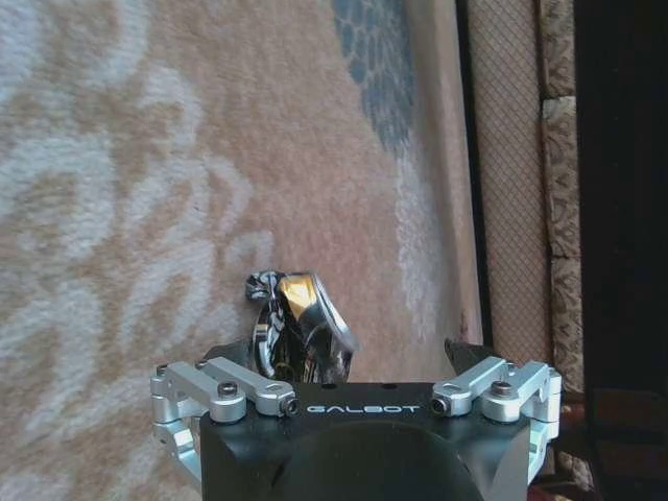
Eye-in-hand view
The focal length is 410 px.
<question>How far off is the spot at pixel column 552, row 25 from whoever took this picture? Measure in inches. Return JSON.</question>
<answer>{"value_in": 52.6}</answer>
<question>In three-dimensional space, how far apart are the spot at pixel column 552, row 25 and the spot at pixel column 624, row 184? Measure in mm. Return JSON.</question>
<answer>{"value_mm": 670}</answer>
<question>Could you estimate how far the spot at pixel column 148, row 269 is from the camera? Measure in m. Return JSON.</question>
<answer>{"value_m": 0.169}</answer>
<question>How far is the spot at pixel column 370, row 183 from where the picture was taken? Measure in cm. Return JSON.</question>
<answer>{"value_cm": 44.0}</answer>
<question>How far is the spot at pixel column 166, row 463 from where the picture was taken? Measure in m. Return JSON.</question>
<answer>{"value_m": 0.171}</answer>
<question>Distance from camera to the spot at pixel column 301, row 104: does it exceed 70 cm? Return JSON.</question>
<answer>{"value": false}</answer>
